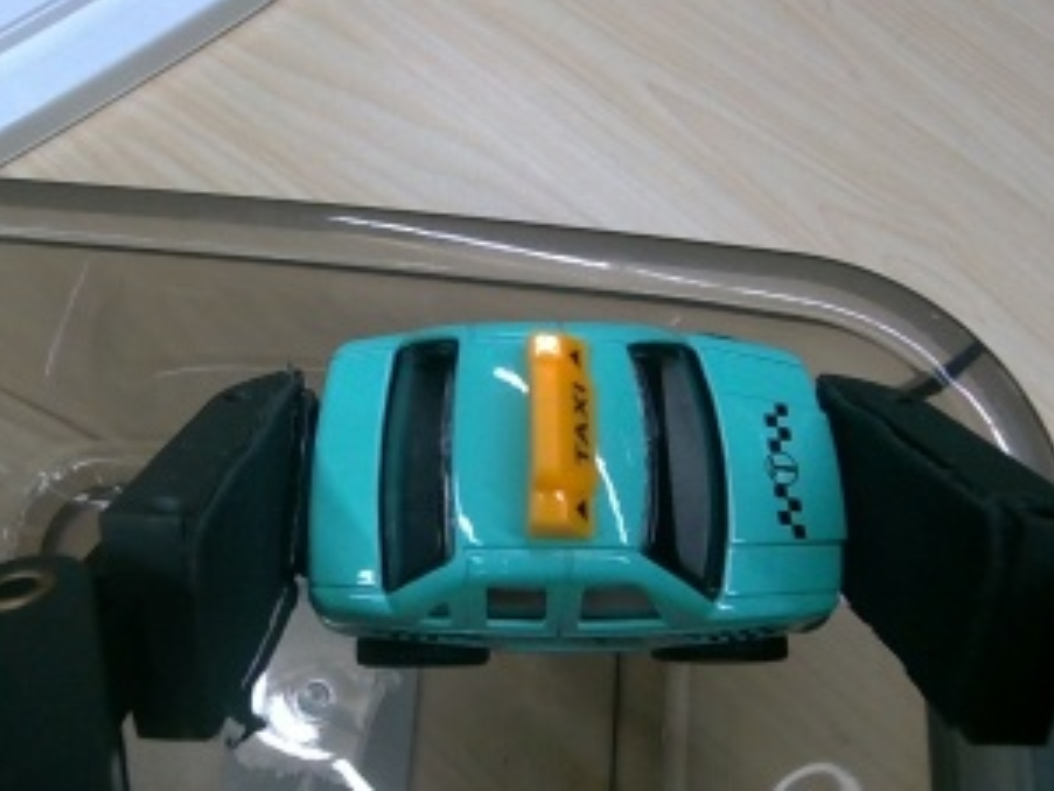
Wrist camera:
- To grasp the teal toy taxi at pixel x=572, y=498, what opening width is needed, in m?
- about 0.036 m
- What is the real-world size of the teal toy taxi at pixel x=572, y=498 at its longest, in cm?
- about 5.8 cm
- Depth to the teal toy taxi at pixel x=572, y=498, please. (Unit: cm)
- about 7.7 cm
